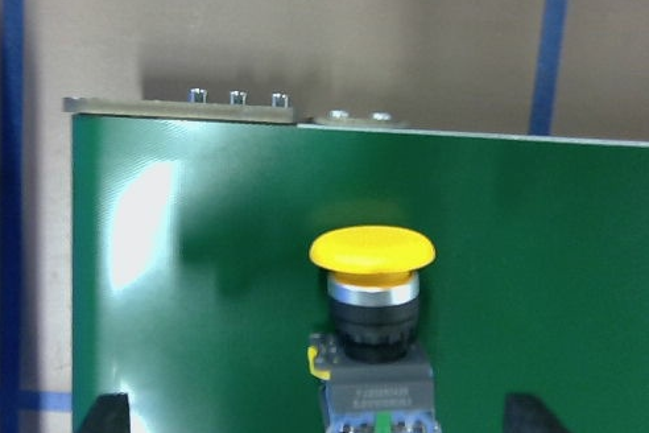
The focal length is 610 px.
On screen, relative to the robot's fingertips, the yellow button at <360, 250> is higher.
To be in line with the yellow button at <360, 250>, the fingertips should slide 1.6 centimeters to the right.
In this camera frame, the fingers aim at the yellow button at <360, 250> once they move up.
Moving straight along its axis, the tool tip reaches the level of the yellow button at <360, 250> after 5.2 centimeters.
